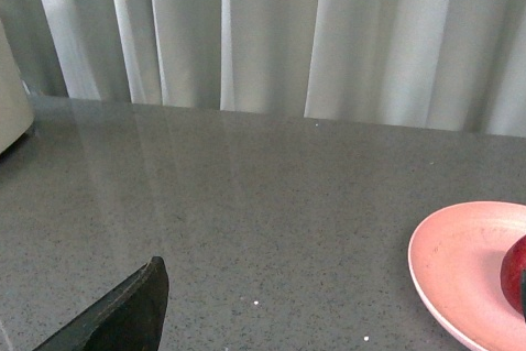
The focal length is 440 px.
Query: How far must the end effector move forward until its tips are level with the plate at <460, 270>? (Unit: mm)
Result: 262 millimeters
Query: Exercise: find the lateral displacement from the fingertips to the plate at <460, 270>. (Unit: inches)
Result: right by 6.1 inches
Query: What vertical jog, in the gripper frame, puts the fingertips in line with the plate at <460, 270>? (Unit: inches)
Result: down by 9.0 inches
